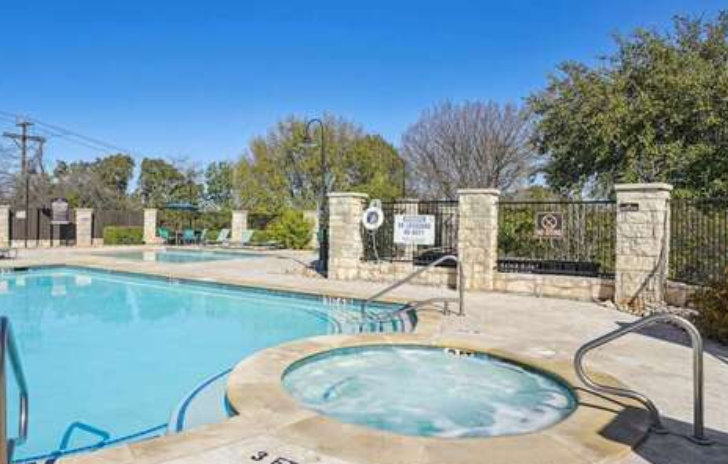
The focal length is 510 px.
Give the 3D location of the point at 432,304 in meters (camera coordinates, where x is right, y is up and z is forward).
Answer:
(1.16, -1.26, 9.01)

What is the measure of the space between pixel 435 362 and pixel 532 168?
22759 mm

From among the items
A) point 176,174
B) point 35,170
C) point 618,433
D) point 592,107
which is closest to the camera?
point 618,433

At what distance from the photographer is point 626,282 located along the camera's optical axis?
9.28 meters

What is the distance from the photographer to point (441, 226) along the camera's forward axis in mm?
12480

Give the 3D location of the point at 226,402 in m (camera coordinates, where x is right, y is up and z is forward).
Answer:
(-1.20, -1.48, 4.40)

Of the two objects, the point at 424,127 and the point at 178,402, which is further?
the point at 424,127

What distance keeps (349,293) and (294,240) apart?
13.7 meters

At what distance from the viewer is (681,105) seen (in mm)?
14048

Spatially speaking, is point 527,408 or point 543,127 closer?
point 527,408

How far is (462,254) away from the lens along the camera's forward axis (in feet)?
35.3

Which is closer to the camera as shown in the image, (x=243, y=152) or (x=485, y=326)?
(x=485, y=326)

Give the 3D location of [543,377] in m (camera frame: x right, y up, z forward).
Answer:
(1.76, -1.43, 5.22)

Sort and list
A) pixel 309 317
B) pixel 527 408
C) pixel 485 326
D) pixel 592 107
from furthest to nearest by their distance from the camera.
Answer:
1. pixel 592 107
2. pixel 309 317
3. pixel 485 326
4. pixel 527 408

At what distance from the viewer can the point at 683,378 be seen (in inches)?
202

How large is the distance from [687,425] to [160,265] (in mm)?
14083

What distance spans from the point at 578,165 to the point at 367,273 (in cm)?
836

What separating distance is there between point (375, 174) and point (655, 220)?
960 inches

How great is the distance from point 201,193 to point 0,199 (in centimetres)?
1420

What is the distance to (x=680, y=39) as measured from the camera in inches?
628

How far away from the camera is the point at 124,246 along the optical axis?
24015mm

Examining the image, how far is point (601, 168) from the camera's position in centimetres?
1595

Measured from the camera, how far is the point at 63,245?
79.2 ft
